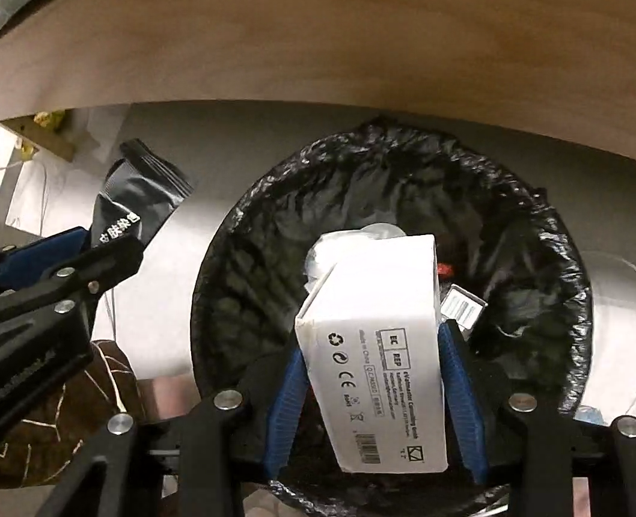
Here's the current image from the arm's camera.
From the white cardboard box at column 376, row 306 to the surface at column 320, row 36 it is 17.1 cm.
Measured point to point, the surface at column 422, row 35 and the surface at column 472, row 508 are 28.7 cm apart.
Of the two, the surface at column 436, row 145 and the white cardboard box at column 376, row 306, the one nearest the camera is the white cardboard box at column 376, row 306.
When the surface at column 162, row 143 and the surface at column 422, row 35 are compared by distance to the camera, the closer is the surface at column 422, row 35.
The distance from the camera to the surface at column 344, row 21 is 17.4 cm.
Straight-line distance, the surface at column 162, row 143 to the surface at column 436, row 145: 59.5 cm.
